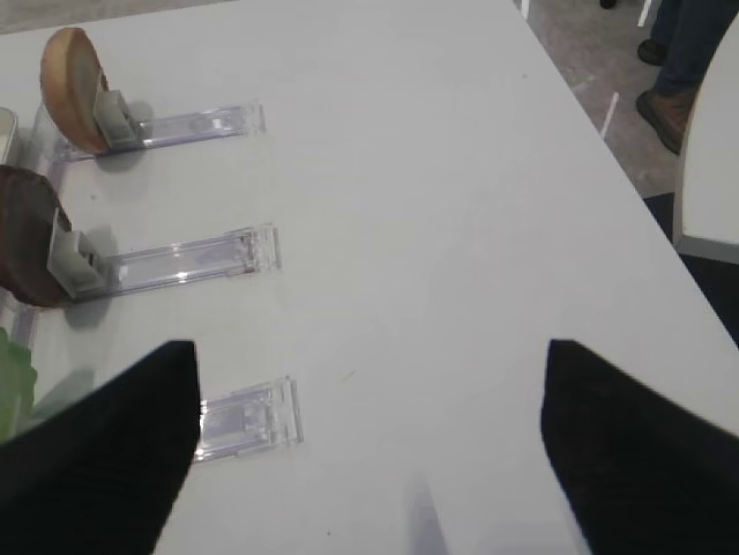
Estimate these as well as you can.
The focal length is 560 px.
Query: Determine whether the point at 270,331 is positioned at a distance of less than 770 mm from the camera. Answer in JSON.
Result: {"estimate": true}
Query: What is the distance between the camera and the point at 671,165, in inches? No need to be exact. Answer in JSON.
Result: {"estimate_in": 55}
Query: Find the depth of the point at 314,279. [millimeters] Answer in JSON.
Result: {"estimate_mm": 391}
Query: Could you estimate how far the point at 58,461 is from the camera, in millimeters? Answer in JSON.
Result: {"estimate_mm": 73}
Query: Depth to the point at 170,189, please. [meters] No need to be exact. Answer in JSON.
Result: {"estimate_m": 0.45}
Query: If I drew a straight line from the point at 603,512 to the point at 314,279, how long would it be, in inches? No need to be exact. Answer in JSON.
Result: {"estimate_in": 12}
